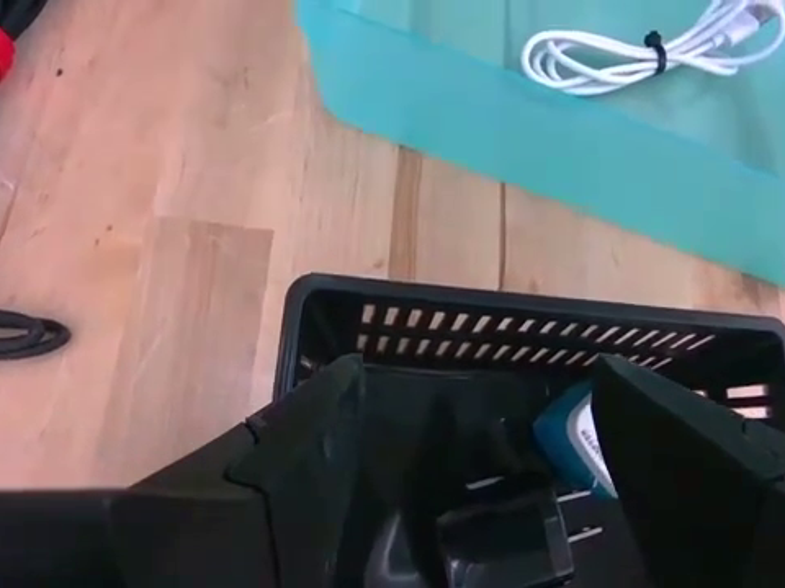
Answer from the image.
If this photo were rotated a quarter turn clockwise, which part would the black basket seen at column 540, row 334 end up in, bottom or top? bottom
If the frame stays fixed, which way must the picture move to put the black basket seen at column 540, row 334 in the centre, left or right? left
